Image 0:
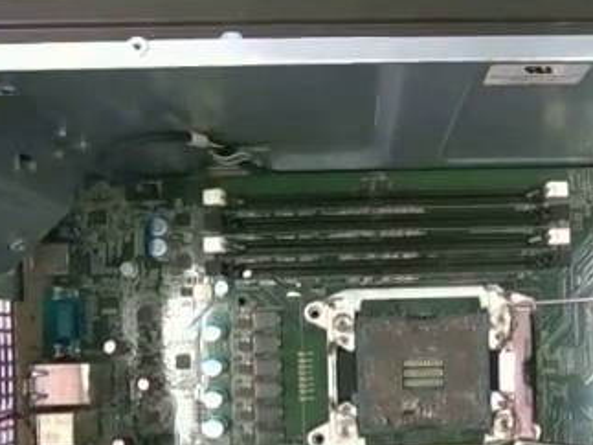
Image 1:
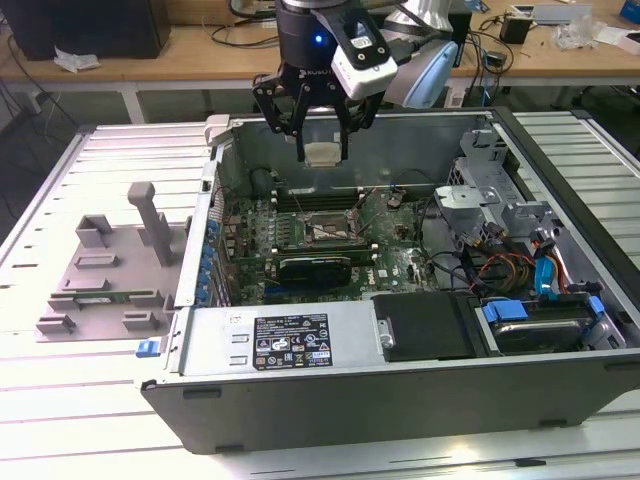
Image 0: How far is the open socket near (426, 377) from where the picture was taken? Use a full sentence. From where the picture was taken, the open socket near (426, 377) is about 12 inches away.
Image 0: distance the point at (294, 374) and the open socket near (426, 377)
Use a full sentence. The point at (294, 374) and the open socket near (426, 377) are 2 inches apart.
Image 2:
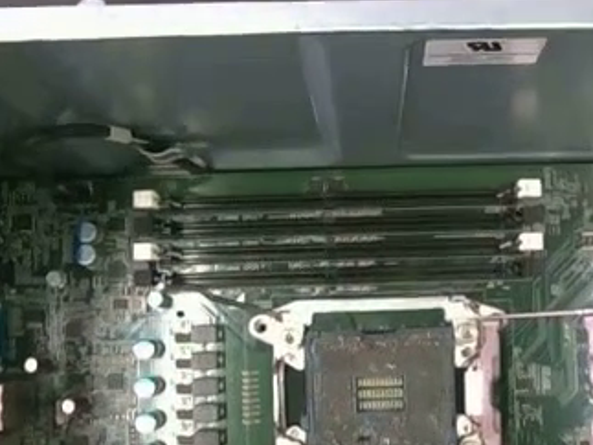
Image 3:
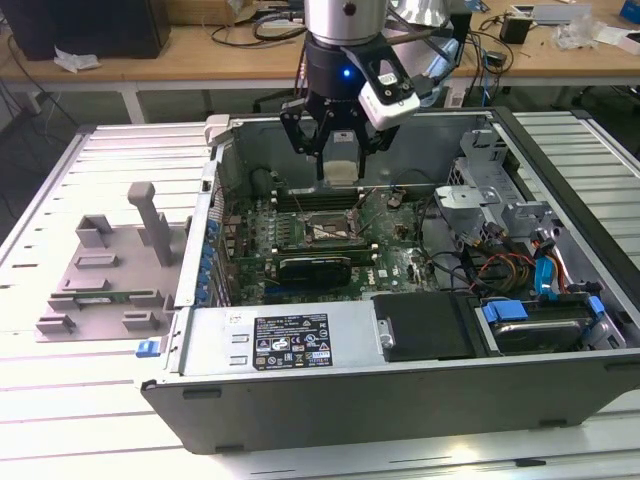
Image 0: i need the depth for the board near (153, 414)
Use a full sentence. The camera is separated from the board near (153, 414) by 13 inches.
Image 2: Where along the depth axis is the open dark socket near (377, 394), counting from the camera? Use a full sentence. Measured from the camera, the open dark socket near (377, 394) is 11 inches away.
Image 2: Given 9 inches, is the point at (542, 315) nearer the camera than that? no
